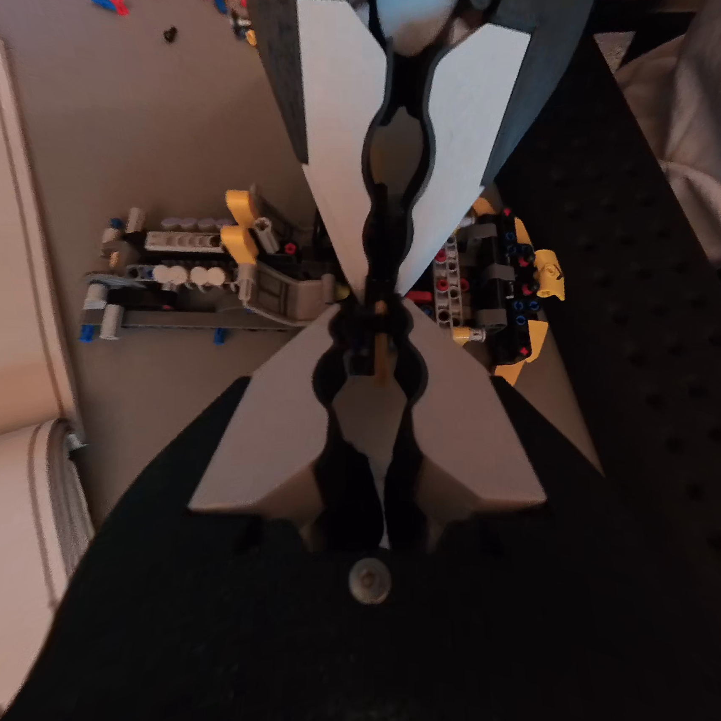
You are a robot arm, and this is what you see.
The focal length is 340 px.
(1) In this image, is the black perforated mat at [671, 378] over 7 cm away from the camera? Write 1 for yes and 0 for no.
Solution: 1
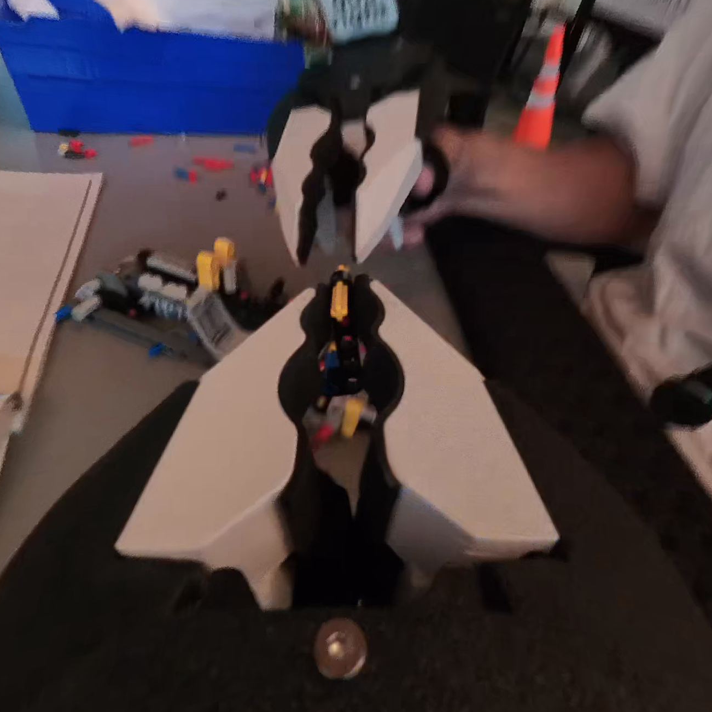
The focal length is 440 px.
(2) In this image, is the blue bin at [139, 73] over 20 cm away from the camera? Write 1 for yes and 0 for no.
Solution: 1
